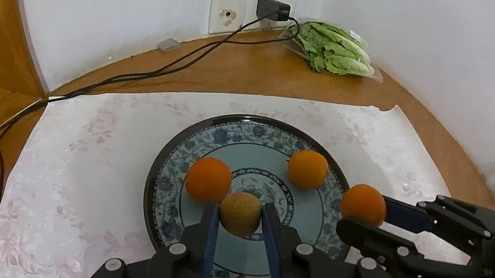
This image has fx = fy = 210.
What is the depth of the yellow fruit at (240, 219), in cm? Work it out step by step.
Physical span ≈ 2.5 cm
Edges: (240, 192), (240, 236)
Span in pixels = 236 - 192 = 44 px
Depth = focal length × physical span / span in pixels = 210 × 2.5 / 44 = 11.9 cm
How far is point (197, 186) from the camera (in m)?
0.151
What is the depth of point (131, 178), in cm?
17.4
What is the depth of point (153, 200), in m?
0.150
